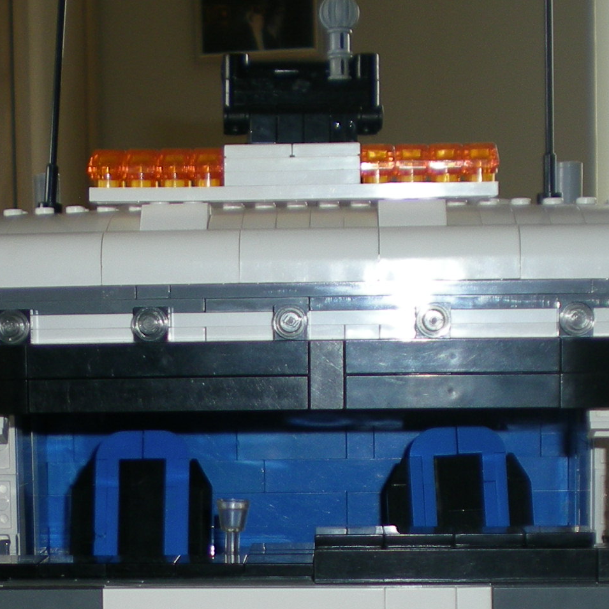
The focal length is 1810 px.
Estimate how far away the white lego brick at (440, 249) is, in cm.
41.9
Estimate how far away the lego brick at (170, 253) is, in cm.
42.8
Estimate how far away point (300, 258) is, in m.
0.410
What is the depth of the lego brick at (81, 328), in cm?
42.7
